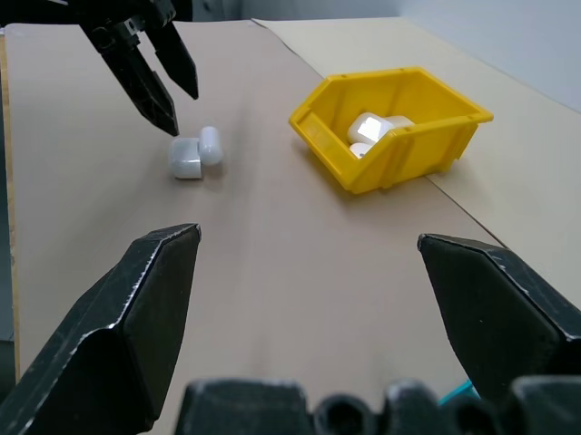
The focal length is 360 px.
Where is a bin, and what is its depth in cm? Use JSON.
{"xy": [422, 149], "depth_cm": 33.2}
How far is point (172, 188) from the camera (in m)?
0.32
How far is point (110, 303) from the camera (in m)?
0.06
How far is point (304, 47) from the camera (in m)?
0.61
